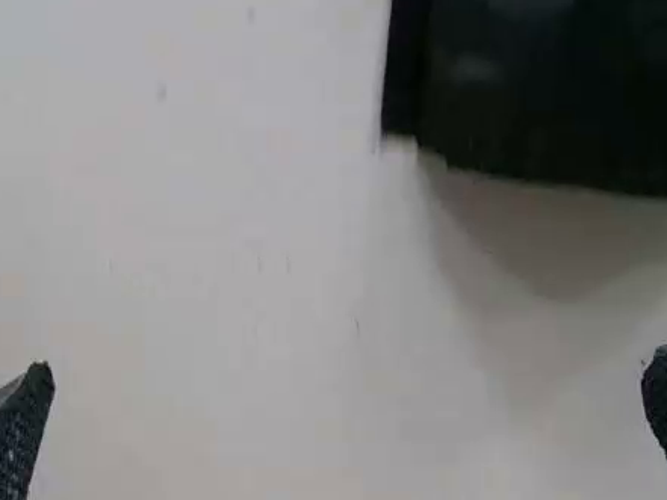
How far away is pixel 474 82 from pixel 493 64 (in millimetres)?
16

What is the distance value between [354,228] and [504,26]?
5.89 inches

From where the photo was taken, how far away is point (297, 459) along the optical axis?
59.6 cm

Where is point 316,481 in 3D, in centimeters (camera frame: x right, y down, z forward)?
(-1.3, 14.3, 60.2)

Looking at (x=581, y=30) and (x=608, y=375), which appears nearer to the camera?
(x=581, y=30)

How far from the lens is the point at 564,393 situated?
60.9 cm

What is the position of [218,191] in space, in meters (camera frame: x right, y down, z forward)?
(-0.083, -0.031, 0.537)

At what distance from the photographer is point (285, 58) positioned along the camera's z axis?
1.713 ft

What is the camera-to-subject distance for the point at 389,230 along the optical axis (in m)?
0.561

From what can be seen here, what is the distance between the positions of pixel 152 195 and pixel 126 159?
26mm

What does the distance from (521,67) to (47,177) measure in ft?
1.073

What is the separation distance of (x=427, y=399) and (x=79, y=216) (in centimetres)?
28.9

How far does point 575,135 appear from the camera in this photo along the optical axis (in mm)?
484

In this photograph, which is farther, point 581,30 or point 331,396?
point 331,396

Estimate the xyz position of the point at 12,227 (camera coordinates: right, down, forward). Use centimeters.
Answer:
(-23.1, -1.2, 52.5)

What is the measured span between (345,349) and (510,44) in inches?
8.19

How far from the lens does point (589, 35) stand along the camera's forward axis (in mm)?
468

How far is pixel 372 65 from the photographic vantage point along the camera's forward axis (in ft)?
1.740

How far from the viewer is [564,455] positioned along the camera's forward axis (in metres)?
0.622

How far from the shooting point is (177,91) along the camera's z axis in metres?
0.518
